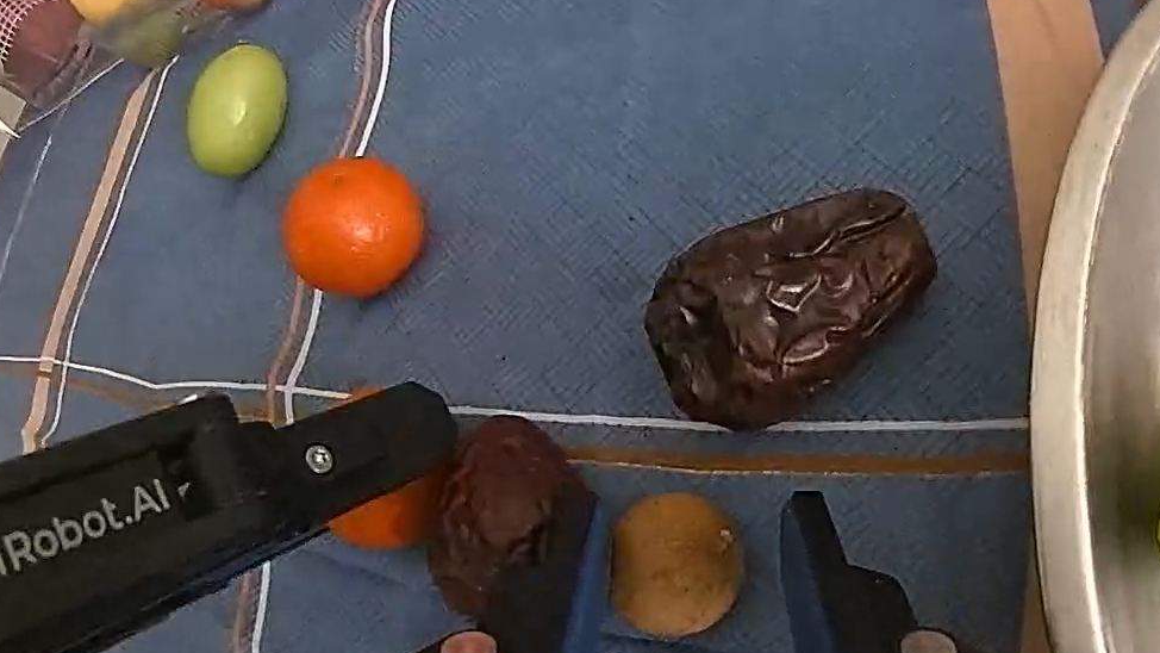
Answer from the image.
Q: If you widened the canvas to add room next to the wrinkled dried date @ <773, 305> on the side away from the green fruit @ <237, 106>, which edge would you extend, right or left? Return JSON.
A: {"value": "right"}
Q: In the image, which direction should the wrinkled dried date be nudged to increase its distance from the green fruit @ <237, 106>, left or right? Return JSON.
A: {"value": "right"}
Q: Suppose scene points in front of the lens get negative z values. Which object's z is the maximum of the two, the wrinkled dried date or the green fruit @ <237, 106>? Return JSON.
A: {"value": "the wrinkled dried date"}
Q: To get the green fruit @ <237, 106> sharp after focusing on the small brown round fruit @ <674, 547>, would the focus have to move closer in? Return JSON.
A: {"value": "no"}
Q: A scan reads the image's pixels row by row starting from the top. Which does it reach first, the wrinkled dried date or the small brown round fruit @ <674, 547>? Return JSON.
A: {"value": "the wrinkled dried date"}
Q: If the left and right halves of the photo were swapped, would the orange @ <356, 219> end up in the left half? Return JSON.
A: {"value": "no"}
